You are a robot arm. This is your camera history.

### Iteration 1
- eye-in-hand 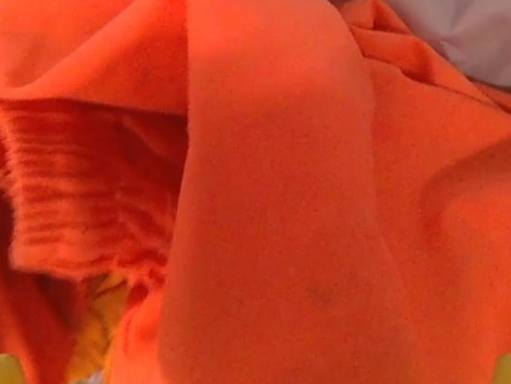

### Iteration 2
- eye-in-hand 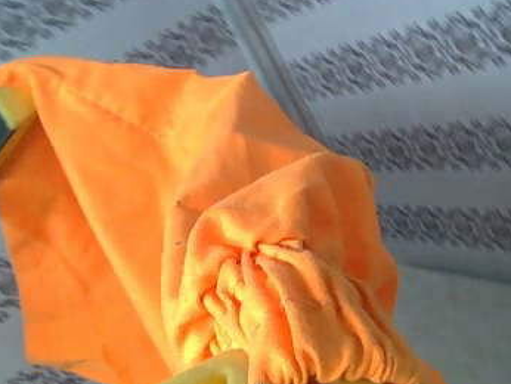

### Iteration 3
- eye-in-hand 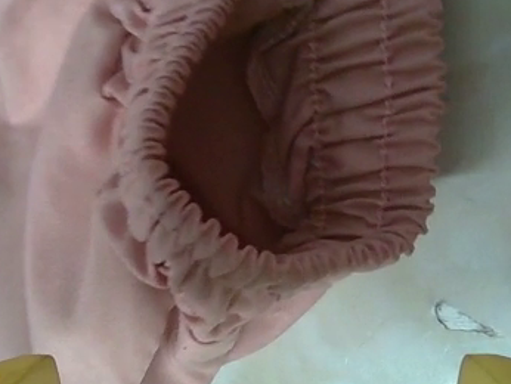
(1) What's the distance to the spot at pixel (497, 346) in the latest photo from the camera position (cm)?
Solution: 11 centimeters.
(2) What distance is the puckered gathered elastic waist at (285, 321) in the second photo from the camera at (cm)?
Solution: 8 centimeters.
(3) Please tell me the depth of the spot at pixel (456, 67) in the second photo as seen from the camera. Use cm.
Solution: 67 centimeters.
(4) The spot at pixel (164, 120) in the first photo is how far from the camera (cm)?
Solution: 18 centimeters.
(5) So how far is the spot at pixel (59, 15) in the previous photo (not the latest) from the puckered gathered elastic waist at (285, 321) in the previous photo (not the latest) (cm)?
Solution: 75 centimeters.
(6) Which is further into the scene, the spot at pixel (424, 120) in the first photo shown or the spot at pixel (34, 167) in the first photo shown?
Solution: The spot at pixel (424, 120) in the first photo shown.
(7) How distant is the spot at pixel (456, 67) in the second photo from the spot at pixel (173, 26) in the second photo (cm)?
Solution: 40 centimeters.
